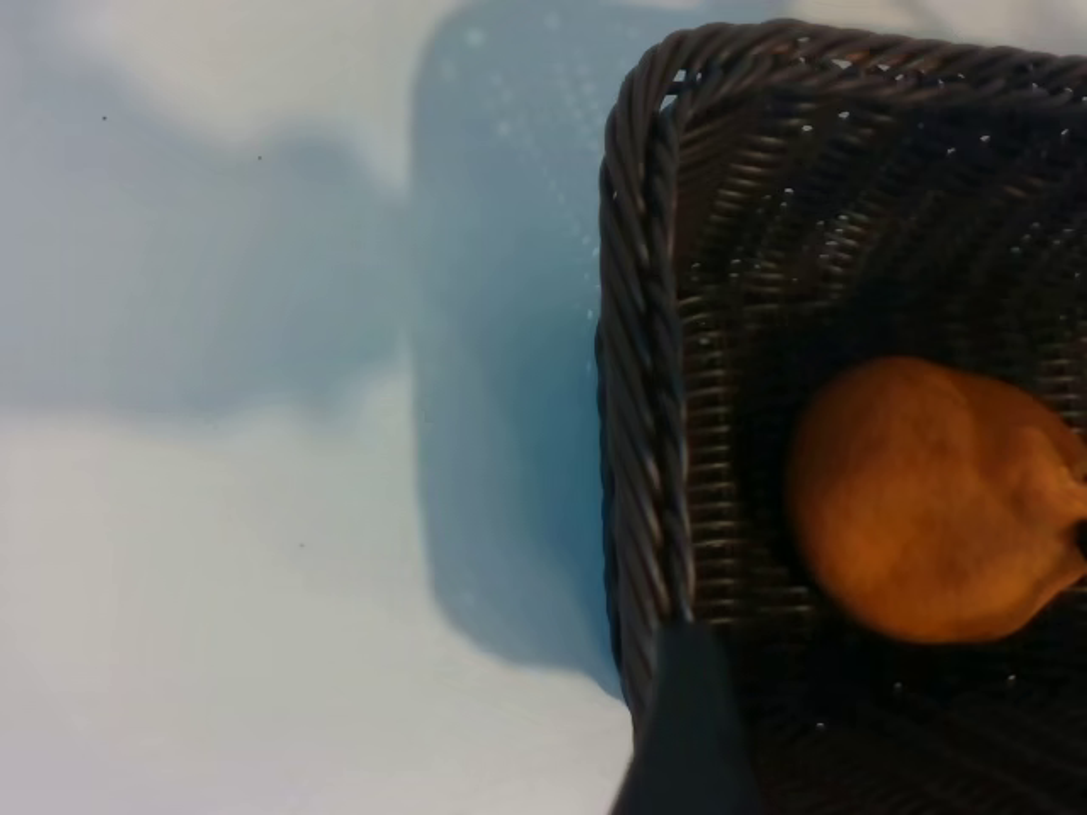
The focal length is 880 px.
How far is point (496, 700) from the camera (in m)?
0.262
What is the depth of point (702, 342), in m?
0.284
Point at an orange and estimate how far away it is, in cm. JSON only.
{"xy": [928, 500], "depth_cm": 23.6}
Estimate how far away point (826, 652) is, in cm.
28.0
